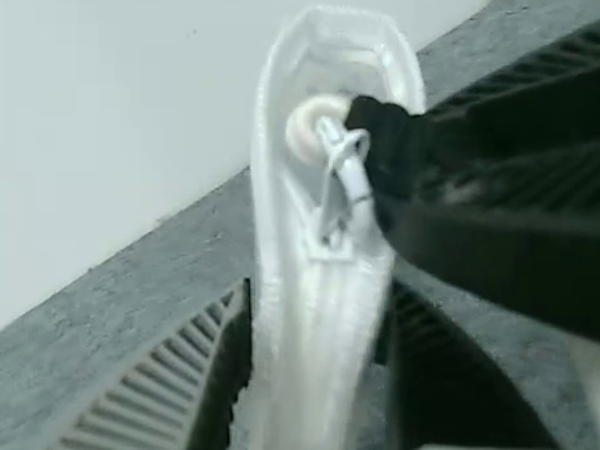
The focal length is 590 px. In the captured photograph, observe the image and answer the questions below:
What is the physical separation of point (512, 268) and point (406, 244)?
2.3cm

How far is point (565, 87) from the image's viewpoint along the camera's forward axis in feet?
0.331

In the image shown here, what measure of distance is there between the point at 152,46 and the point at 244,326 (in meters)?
0.396

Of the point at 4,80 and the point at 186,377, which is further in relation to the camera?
the point at 4,80

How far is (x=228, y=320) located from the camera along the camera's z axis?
112mm

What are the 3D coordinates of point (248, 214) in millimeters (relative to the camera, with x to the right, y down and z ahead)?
(-41, -8, 464)

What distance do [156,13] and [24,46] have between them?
0.101 metres

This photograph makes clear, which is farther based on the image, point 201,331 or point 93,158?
point 93,158

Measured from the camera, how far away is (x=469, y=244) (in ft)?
0.308

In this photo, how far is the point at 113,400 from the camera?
91 millimetres

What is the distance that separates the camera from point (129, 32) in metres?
0.449

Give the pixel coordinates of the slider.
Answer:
(315, 127)

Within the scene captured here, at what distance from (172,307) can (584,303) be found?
0.347 meters

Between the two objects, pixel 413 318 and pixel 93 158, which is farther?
pixel 93 158

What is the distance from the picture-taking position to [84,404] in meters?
0.090

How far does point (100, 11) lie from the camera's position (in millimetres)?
431

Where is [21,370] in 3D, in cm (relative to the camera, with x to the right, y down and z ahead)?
(-18.8, 9.8, 40.8)

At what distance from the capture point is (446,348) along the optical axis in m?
0.106
